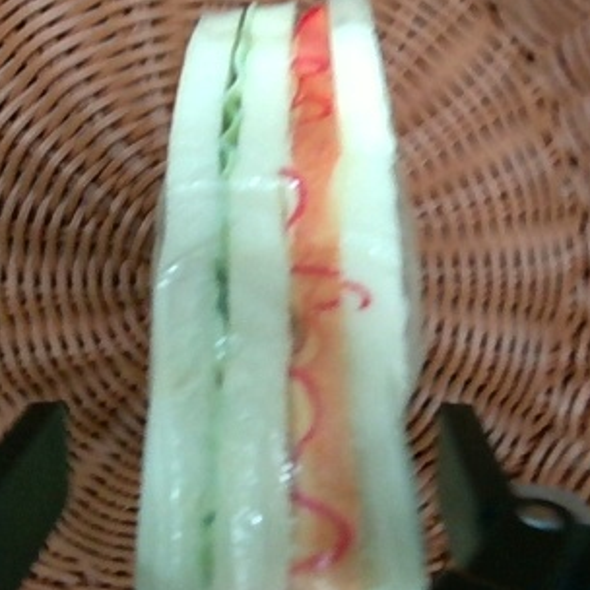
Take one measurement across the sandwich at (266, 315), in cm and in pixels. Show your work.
Physical size ~ 5.2 cm
Endpoints: (152, 315), (418, 315)
Size in pixels = 418 - 152 = 266 px
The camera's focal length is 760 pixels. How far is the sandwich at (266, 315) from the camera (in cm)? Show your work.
Distance = focal length * physical size / size in pixels = 760 * 5.2 / 266 = 14.9 cm
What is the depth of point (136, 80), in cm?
22.0
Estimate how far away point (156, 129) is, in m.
0.222
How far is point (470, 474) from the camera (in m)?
0.122
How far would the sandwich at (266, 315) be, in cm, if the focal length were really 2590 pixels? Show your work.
Distance = focal length * physical size / size in pixels = 2590 * 5.2 / 266 = 50.6 cm
